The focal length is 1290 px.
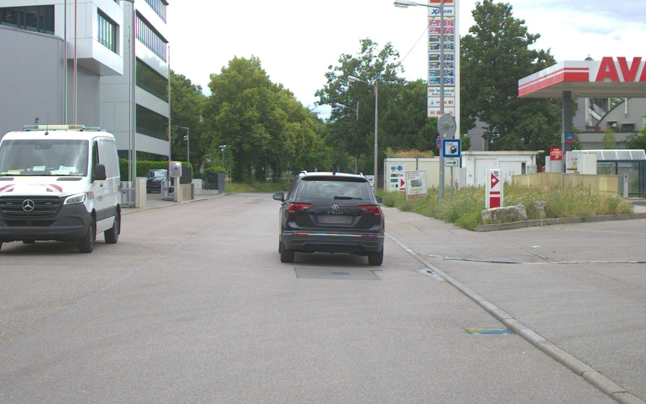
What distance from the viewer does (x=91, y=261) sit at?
21446mm

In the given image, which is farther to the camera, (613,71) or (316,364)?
(613,71)

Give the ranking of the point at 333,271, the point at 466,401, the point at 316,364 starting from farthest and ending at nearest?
the point at 333,271
the point at 316,364
the point at 466,401

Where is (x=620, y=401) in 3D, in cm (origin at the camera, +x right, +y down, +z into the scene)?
(216, 144, 941)

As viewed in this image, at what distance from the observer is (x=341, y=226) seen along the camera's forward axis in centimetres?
2150

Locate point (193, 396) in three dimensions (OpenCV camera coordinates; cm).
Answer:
(-91, 136, 909)

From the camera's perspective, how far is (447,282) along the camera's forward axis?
1951 cm

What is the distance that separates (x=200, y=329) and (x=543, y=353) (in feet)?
11.1

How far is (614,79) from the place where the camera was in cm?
4933

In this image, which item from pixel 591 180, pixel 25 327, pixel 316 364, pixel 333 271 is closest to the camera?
pixel 316 364

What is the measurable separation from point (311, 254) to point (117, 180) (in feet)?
18.7

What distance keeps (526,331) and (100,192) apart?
12242 millimetres

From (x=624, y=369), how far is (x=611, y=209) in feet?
89.5

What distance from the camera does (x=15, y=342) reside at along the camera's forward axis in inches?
457

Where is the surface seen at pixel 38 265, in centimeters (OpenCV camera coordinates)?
(-446, 100, 2029)

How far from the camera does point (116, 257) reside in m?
22.7

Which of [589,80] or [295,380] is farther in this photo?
[589,80]

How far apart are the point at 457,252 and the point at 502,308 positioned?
1043 cm

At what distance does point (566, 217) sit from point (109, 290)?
2142cm

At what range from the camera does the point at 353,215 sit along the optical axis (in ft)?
70.9

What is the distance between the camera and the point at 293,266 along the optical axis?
21576 mm

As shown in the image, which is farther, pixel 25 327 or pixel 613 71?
pixel 613 71

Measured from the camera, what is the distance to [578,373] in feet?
35.2
